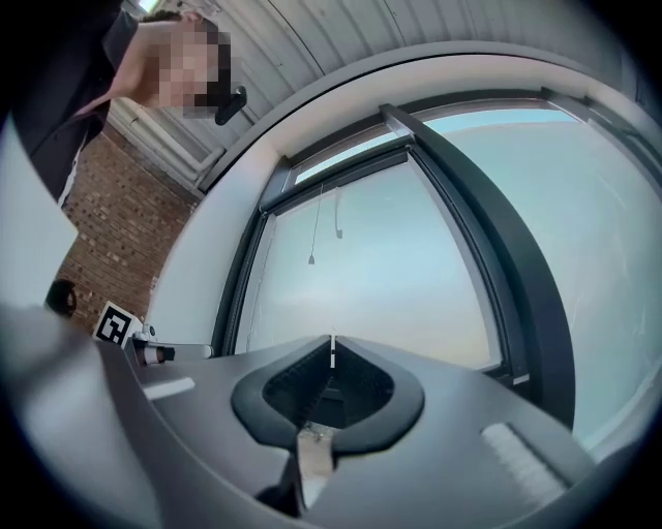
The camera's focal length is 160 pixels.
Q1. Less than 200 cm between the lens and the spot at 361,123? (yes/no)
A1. Yes

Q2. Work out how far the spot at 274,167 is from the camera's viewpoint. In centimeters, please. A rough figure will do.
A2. I'd say 107 cm.

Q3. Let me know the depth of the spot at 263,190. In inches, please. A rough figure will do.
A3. Somewhere near 36 in.

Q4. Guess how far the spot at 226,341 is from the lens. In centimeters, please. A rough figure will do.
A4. I'd estimate 47 cm.

